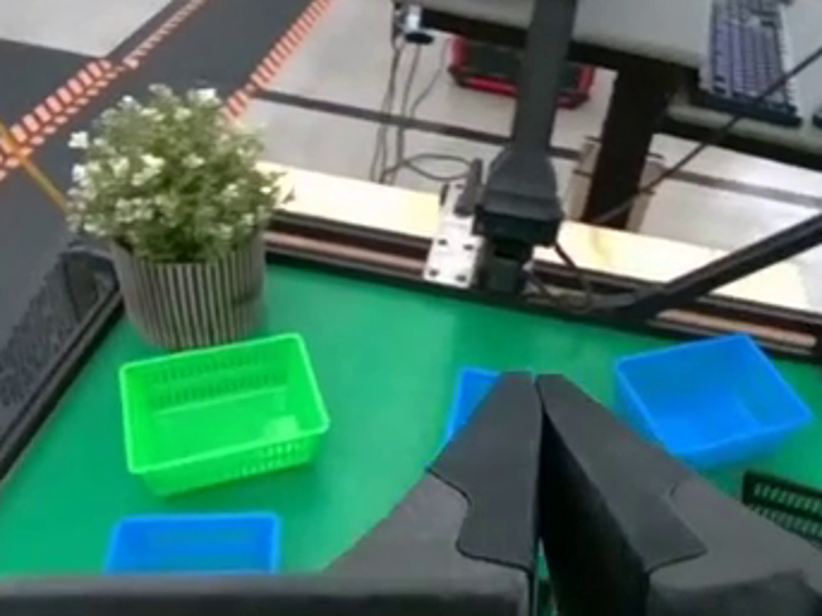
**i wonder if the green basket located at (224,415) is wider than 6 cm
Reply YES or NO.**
YES

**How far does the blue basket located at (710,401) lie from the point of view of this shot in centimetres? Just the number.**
75.5

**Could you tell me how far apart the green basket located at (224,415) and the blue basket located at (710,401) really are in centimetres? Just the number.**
45.5

